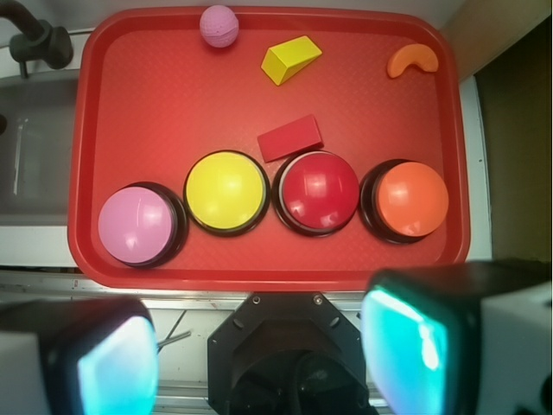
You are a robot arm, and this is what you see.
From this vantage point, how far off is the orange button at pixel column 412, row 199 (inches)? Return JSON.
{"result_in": 10.5}
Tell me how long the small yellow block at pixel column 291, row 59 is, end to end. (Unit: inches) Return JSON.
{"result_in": 2.5}
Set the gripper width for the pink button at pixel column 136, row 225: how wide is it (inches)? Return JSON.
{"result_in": 2.8}
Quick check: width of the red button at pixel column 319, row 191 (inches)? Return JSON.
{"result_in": 3.1}
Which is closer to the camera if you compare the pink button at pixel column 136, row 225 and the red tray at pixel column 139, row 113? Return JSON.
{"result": "pink button"}
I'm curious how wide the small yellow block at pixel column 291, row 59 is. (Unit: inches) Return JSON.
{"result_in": 1.3}
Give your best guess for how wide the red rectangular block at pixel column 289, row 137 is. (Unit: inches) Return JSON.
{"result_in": 1.3}
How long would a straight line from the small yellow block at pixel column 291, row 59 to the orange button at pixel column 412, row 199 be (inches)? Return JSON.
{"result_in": 7.4}
